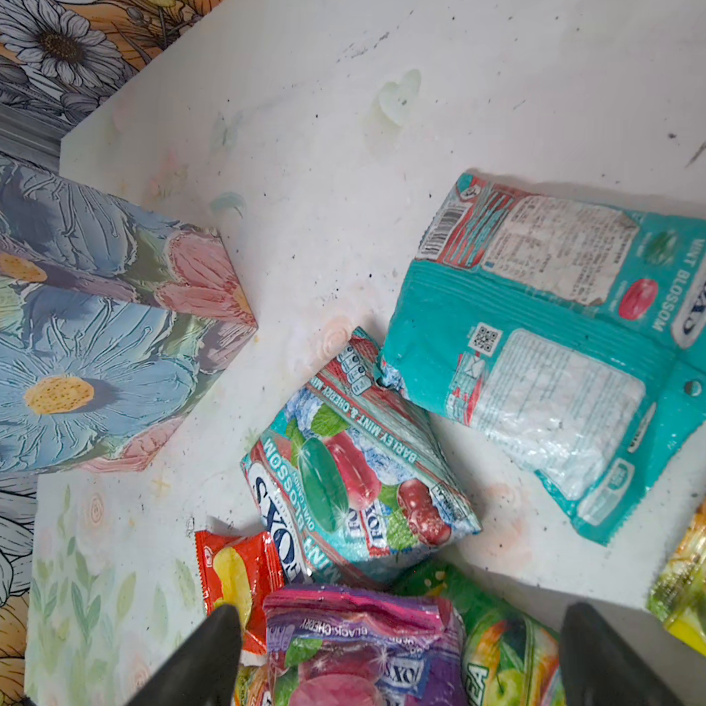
Query: If the gripper were lined up over the snack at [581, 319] but meant to reach the red packet at [242, 575], which way should it shift in the image, right or left?
Result: left
Query: Suppose the red packet at [242, 575] slid a tiny bit right within the picture. Would its on-screen distance from the green packet at [510, 648] grow?
Result: no
Query: Starting at the camera, which would the arm touch after the longer straight move, the red packet at [242, 575] or the green packet at [510, 648]?
Result: the red packet
Query: Would a gripper starting at the right edge of the image have more or less risk of hitting the snack than one at the left edge?
Result: more
